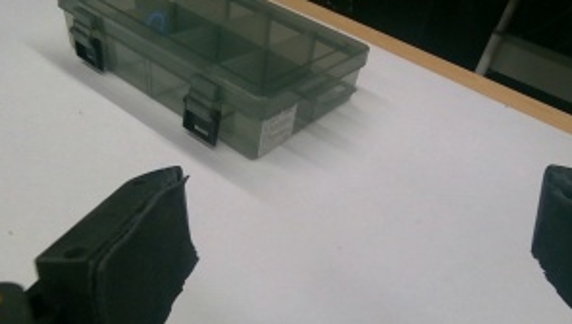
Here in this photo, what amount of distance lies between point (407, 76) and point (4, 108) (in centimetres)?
32.7

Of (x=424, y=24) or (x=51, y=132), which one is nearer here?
(x=51, y=132)

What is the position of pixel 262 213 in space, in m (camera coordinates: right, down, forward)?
(-0.012, 0.028, 0.235)

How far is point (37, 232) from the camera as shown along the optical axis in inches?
8.06

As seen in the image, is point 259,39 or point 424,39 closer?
point 259,39

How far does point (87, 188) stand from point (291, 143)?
12.6 cm

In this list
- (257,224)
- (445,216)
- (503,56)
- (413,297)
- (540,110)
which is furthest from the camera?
(503,56)

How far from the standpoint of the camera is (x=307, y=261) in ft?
0.70

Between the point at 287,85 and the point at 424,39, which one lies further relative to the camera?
the point at 424,39

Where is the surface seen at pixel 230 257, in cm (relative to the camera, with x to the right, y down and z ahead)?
(-2.7, 4.7, 20.8)

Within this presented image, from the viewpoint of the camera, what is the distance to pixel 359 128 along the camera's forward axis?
1.043 ft

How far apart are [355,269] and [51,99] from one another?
0.735 ft

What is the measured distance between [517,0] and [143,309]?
66.61 inches

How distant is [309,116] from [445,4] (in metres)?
1.63

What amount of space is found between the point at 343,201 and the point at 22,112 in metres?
0.20

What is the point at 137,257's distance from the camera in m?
0.07

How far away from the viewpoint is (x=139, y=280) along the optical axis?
72 millimetres

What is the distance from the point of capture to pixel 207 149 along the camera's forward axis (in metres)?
0.27

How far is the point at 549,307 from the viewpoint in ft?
0.69

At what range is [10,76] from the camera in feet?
0.99

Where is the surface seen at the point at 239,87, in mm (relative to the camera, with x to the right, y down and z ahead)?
(-26, -43, 245)

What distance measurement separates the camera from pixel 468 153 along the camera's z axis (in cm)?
31.5

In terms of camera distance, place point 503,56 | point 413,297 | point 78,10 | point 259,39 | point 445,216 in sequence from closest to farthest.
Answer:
point 413,297 → point 445,216 → point 78,10 → point 259,39 → point 503,56
